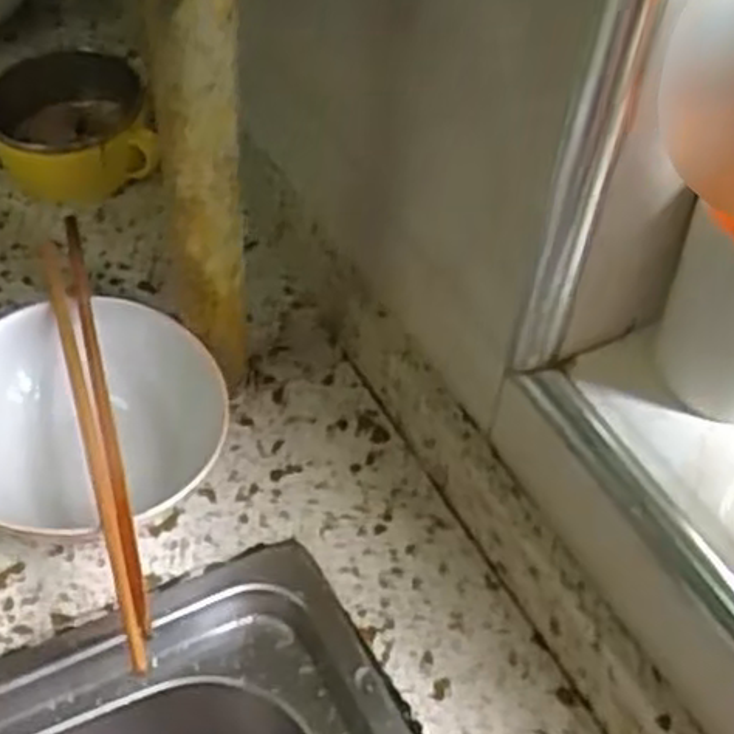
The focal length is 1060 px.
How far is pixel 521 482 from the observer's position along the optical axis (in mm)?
470

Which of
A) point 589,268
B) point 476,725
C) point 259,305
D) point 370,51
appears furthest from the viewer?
point 370,51

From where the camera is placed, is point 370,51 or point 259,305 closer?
point 259,305

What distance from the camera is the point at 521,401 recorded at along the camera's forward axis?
451 mm

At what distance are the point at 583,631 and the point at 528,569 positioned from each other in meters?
0.034

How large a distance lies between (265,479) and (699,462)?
202 mm

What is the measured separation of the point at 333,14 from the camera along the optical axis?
27.04 inches

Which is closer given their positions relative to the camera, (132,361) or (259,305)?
(132,361)

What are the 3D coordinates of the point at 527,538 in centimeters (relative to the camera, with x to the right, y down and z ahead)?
(6.7, 7.3, 46.5)

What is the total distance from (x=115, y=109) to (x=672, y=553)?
1.391 ft

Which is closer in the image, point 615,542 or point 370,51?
point 615,542

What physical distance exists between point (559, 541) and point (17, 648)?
239 mm

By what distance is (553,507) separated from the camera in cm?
45.4

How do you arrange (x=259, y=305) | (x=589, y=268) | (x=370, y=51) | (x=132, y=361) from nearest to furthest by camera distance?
(x=589, y=268) → (x=132, y=361) → (x=259, y=305) → (x=370, y=51)

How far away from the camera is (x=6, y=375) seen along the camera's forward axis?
0.480 m

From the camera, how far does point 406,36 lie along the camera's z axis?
717mm

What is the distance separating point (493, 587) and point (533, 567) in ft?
0.123

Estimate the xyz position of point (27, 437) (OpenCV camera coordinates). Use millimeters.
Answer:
(-156, 33, 470)

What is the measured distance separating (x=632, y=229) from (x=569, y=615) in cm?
15.9

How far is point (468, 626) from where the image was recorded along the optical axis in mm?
480

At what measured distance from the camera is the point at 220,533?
49.8 cm

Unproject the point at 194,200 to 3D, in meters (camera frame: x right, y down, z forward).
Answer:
(-0.070, -0.067, 0.420)

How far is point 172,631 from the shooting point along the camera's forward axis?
470mm
